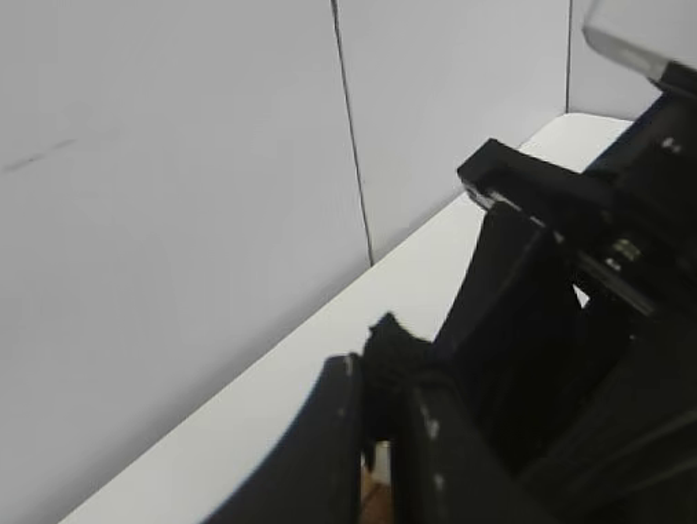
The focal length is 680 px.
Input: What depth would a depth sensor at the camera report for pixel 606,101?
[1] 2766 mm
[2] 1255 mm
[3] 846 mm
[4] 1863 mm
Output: 3
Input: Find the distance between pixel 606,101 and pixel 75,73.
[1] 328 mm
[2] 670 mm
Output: 2
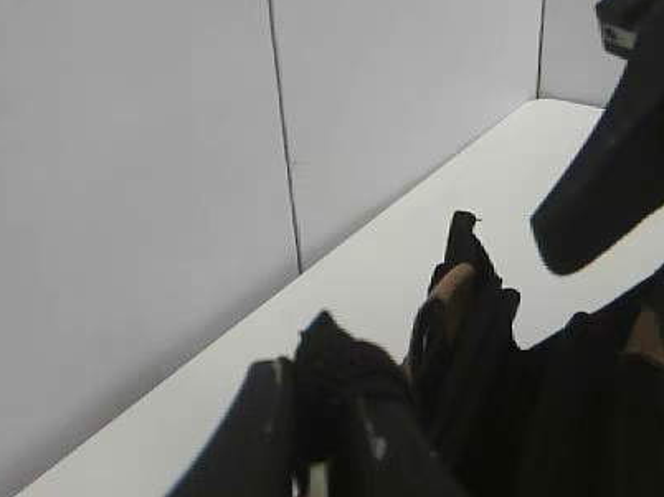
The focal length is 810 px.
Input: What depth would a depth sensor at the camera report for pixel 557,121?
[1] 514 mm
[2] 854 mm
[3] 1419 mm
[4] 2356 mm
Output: 2
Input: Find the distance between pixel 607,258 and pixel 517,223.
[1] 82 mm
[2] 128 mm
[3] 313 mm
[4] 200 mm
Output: 1
